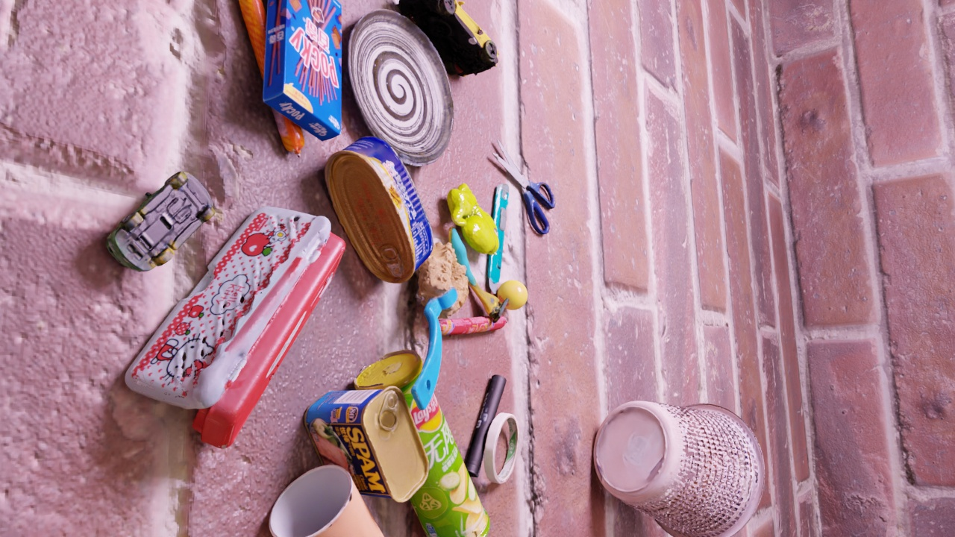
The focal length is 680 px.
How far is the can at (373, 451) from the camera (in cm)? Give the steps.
Opposite edges: (312, 442), (421, 442)
Actual size parallel to the image plane ≈ 10.2 cm
Apparent size = 421 - 312 = 109 px
Distance from the camera = focal length · actual size / apparent size = 680 · 10.2 / 109 = 63.6 cm
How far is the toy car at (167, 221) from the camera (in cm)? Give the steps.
Opposite edges: (201, 183), (121, 264)
Actual size parallel to the image plane ≈ 8.8 cm
Apparent size = √((201 - 121)² + (264 - 183)²) = 114 px
Distance from the camera = focal length · actual size / apparent size = 680 · 8.8 / 114 = 52.5 cm
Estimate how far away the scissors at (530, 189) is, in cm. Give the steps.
Opposite edges: (494, 142), (548, 231)
Actual size parallel to the image plane ≈ 15.2 cm
Apparent size = √((548 - 494)² + (231 - 142)²) = 104 px
Distance from the camera = focal length · actual size / apparent size = 680 · 15.2 / 104 = 99.4 cm
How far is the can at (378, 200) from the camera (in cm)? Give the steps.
Opposite edges: (348, 145), (409, 278)
Actual size parallel to the image plane ≈ 14.9 cm
Apparent size = √((409 - 348)² + (278 - 145)²) = 146 px
Distance from the camera = focal length · actual size / apparent size = 680 · 14.9 / 146 = 69.4 cm
